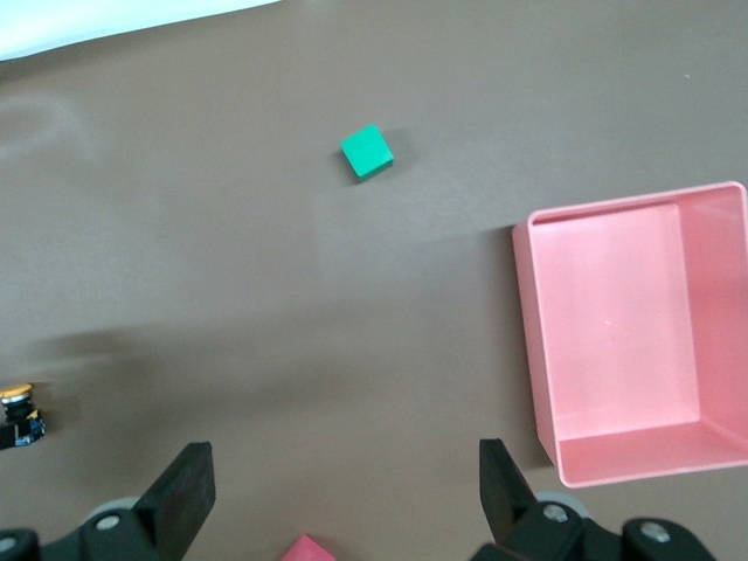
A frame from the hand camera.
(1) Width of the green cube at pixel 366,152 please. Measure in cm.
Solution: Approximately 5.2 cm
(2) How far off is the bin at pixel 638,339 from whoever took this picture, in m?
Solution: Approximately 0.606 m
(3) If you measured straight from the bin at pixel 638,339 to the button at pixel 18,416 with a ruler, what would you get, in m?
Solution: Approximately 0.835 m
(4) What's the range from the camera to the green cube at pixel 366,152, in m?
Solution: Approximately 0.551 m
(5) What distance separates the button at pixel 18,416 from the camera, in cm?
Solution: Approximately 59.4 cm
